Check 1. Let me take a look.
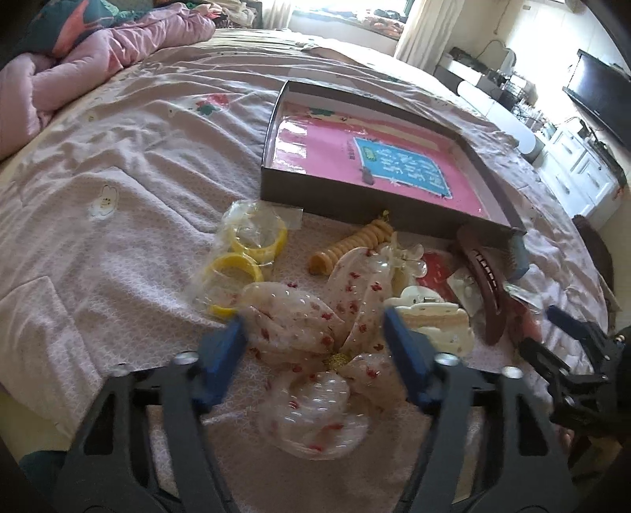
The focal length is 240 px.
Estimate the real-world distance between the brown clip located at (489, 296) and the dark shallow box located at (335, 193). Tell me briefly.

My estimate is 146 millimeters.

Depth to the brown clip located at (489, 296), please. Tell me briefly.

Looks like 154 millimeters.

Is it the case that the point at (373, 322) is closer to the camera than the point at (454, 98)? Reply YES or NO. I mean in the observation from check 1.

YES.

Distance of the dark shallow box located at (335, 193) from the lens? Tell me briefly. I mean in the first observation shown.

That's 166 millimeters.

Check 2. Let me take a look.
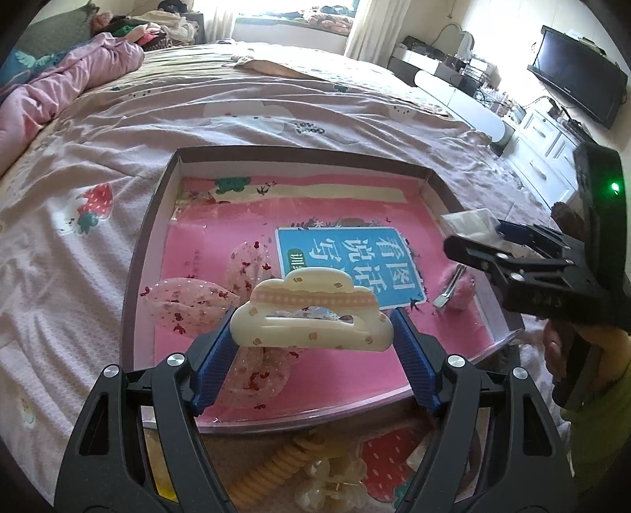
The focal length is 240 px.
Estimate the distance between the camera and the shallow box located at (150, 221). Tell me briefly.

143 millimeters or so.

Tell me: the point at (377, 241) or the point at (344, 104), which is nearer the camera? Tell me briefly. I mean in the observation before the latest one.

the point at (377, 241)

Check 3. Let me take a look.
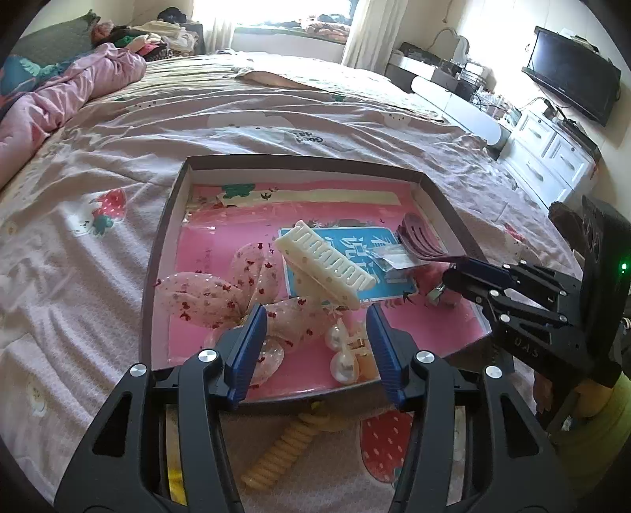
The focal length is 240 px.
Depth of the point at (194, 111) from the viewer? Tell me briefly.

Estimated at 372 millimeters.

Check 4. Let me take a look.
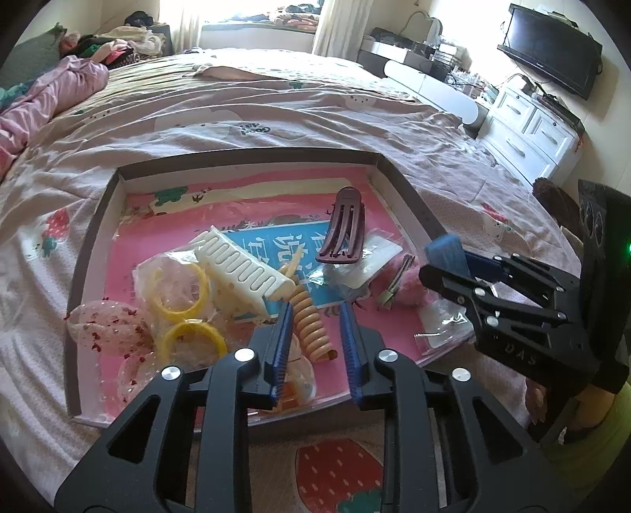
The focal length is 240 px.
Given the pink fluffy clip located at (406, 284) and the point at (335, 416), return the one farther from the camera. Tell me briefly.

The pink fluffy clip located at (406, 284).

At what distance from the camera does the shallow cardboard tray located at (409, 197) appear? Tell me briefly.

240 millimeters or so.

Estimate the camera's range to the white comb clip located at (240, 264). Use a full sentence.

The white comb clip located at (240, 264) sits about 137 millimeters away.

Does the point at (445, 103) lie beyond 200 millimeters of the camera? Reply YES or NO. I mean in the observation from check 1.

YES.

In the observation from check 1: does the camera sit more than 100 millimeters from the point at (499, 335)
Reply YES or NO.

YES.

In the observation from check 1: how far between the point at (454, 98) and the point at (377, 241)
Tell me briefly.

My estimate is 1104 millimeters.

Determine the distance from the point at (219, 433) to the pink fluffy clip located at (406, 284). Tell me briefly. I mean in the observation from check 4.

157 millimeters

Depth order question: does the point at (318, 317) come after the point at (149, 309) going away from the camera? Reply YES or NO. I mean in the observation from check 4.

YES.

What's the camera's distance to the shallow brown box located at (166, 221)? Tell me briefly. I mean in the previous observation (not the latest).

166 millimeters or so.

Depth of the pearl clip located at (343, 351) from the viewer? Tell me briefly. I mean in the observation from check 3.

Roughly 141 millimeters.

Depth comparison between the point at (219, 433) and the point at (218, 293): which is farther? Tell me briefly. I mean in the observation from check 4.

The point at (218, 293) lies farther out.

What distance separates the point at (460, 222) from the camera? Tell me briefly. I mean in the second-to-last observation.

Around 249 millimeters.

